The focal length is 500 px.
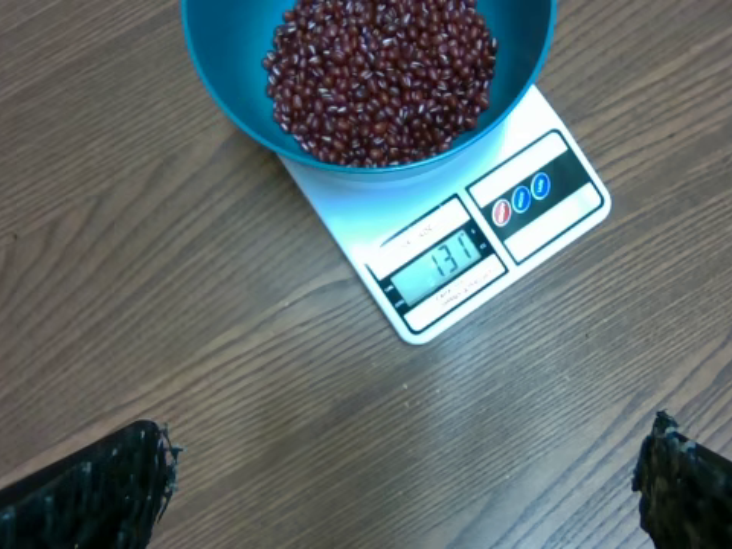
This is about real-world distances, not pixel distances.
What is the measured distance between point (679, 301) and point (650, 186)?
7.5 cm

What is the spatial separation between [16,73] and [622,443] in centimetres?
45.1

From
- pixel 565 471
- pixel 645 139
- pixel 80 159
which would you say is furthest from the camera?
pixel 80 159

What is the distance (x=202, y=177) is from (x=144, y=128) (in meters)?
0.051

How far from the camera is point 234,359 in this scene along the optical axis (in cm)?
30.6

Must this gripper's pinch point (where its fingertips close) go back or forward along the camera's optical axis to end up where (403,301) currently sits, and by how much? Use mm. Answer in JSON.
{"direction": "forward", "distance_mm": 191}

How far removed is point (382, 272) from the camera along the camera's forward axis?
287 millimetres

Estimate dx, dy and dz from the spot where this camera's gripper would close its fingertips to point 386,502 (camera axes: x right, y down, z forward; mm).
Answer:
(5, 99, 194)

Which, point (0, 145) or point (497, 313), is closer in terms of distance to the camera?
point (497, 313)

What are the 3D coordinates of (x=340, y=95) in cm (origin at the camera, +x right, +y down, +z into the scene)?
(-1.3, -9.6, 26.7)

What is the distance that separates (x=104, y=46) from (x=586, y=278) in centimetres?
34.7

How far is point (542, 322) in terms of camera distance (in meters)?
0.295

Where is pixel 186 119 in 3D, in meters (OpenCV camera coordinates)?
(-0.115, -0.100, 0.329)

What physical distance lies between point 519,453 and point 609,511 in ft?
0.205

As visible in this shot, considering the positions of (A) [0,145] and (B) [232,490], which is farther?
(A) [0,145]

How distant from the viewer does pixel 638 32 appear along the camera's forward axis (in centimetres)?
31.4

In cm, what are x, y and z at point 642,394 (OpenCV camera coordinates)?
(16.8, 7.3, 28.5)

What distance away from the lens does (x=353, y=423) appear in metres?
0.296

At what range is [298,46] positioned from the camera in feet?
0.909

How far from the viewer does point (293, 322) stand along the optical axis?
30.6 centimetres

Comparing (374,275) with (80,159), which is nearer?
(374,275)

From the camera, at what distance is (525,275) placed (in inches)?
11.78

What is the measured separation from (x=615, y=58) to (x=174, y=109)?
0.291 meters

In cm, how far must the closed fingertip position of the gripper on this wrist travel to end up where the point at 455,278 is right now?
19.9

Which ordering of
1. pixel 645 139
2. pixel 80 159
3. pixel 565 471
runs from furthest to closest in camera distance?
1. pixel 80 159
2. pixel 645 139
3. pixel 565 471

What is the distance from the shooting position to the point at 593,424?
285 millimetres

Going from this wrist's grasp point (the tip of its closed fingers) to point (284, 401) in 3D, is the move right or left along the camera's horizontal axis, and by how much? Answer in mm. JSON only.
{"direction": "left", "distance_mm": 55}
